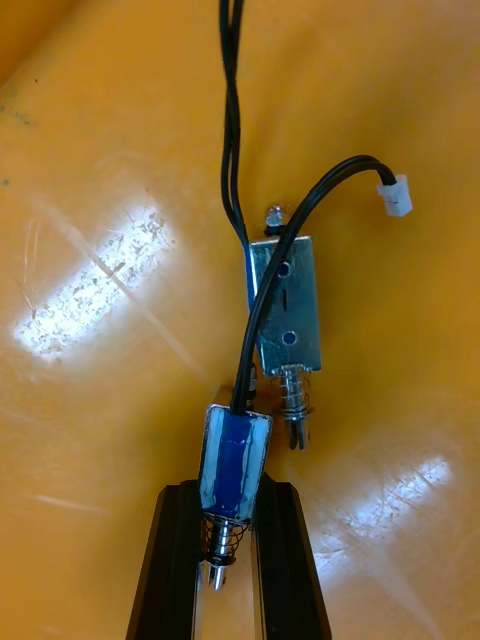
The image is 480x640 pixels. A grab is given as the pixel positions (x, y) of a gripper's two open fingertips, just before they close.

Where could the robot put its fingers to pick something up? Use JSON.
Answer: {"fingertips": [[192, 272], [371, 323]]}

